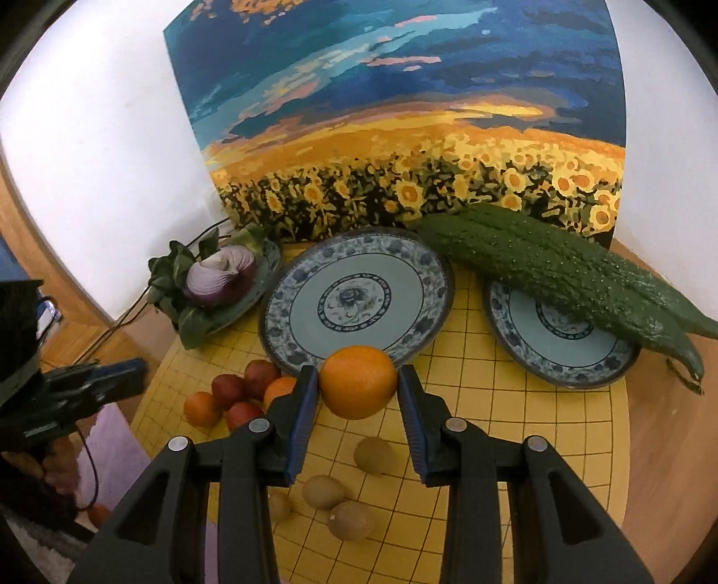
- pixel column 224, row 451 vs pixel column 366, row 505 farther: Pixel column 366, row 505.
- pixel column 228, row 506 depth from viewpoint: 5 centimeters.
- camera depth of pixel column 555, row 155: 17 centimeters.
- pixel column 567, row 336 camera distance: 16 centimeters.
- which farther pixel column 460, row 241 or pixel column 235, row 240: Pixel column 235, row 240.
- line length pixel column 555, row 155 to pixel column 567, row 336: 15 centimeters.
